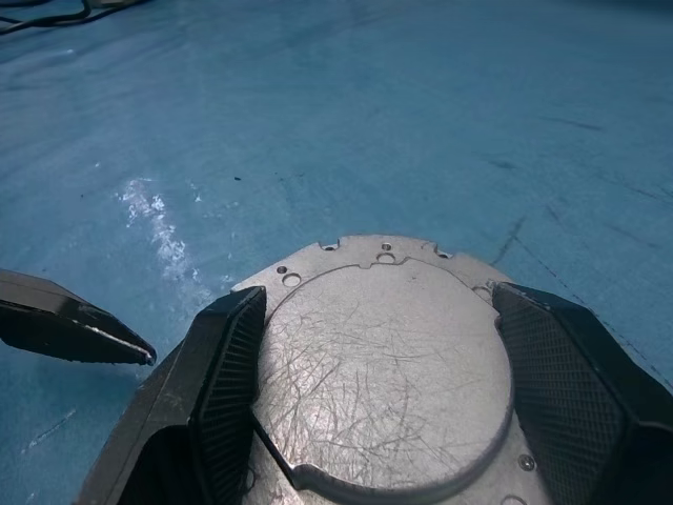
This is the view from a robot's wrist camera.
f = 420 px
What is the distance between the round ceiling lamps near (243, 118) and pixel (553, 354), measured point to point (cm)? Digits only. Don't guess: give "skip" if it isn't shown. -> skip
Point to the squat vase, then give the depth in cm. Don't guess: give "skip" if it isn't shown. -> skip
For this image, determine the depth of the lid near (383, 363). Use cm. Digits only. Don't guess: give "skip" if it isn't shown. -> 9.1
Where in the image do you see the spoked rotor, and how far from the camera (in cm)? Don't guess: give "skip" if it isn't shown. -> skip
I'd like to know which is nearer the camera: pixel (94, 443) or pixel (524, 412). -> pixel (524, 412)
